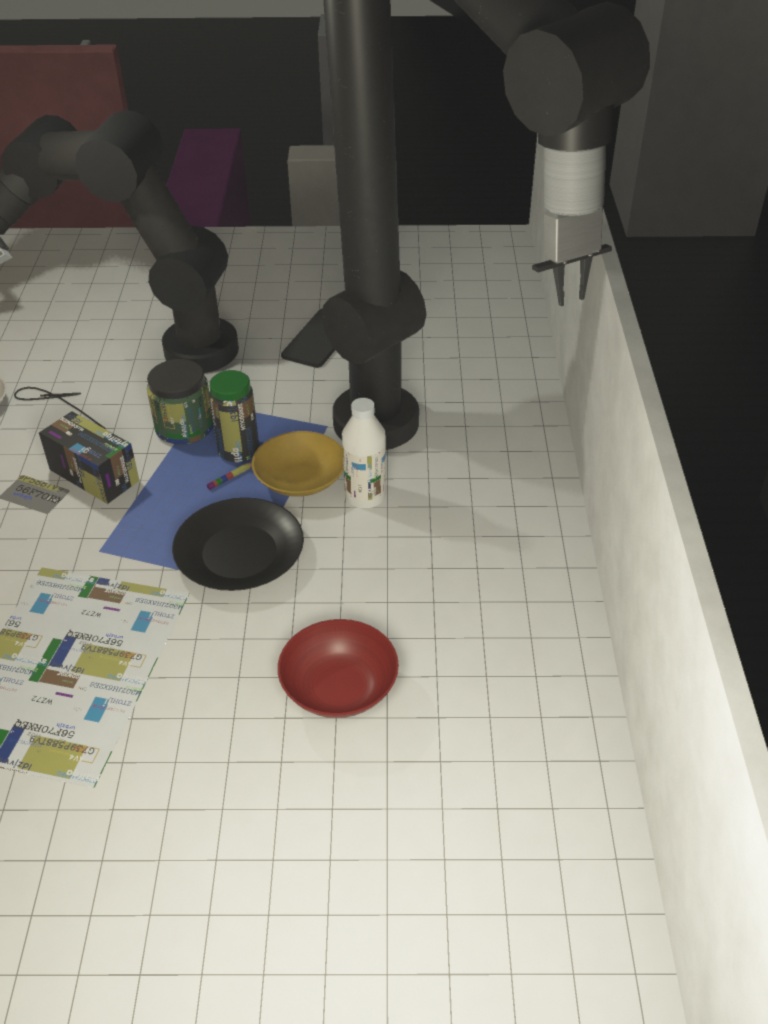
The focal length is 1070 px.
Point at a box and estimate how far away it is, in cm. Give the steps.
Position in the image: (89, 456)
Edge pixels: (43, 429), (135, 483)
Size in the image = √((135 - 43)² + (483 - 429)²) = 107 px
Physical size ≈ 15.0 cm
Distance from the camera = focal length · physical size / size in the image = 1070 · 15.0 / 107 = 150.0 cm
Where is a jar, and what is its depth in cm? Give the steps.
Position in the image: (179, 401)
Edge pixels: (172, 360), (188, 443)
Size in the image = √((188 - 172)² + (443 - 360)²) = 85 px
Physical size ≈ 12.4 cm
Distance from the camera = focal length · physical size / size in the image = 1070 · 12.4 / 85 = 156.1 cm
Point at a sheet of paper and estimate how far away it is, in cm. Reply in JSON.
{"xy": [77, 670], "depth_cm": 130.1}
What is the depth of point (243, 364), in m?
1.76
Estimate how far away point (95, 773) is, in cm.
119.5
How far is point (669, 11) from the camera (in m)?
3.24
